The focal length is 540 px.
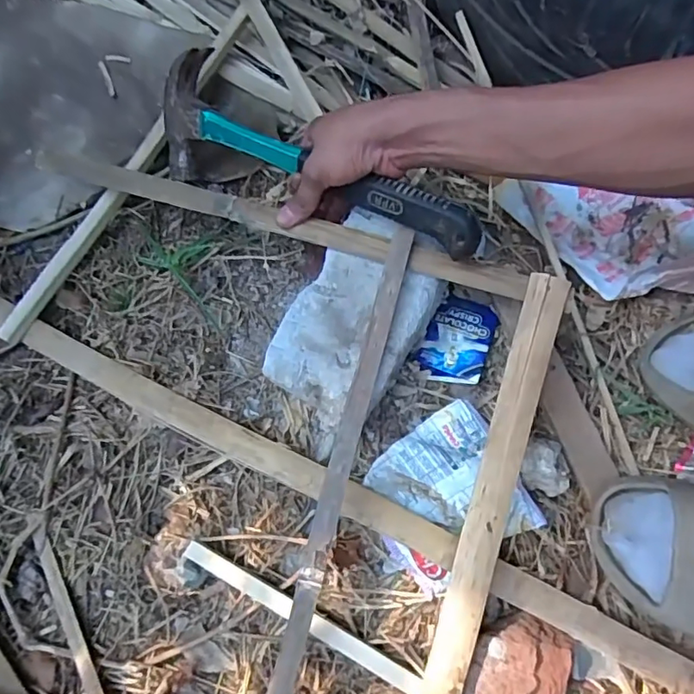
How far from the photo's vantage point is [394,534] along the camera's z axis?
44.1 cm

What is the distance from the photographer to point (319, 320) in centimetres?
45.8

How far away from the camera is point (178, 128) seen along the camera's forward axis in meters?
0.529

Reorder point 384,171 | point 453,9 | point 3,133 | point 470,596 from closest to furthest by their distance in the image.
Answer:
point 470,596 → point 384,171 → point 453,9 → point 3,133

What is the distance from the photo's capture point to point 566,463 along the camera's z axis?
45.7 centimetres

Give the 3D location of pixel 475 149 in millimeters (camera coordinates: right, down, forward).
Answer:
(92, -142, 388)

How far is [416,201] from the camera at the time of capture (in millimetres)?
424

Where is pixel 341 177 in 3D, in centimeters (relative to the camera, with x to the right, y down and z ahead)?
(-0.4, -13.4, 43.0)

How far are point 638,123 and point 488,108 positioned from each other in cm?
9.5

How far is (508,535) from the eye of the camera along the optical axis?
44.8 cm

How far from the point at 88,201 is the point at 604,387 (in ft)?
1.789

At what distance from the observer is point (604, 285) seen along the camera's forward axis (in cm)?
49.6

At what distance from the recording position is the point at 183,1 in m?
0.631

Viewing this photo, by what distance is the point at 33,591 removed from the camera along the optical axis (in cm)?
45.6

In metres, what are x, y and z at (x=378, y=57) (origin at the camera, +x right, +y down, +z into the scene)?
(0.034, -0.315, 0.590)

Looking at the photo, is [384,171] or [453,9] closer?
[384,171]

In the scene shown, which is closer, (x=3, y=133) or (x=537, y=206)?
(x=537, y=206)

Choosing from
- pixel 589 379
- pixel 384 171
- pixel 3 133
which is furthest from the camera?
pixel 3 133

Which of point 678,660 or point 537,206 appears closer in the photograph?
point 678,660

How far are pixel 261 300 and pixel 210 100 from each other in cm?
25.5

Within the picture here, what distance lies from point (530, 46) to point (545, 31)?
0.024 metres

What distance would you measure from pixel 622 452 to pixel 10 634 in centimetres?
53.8

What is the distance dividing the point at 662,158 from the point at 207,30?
515 millimetres
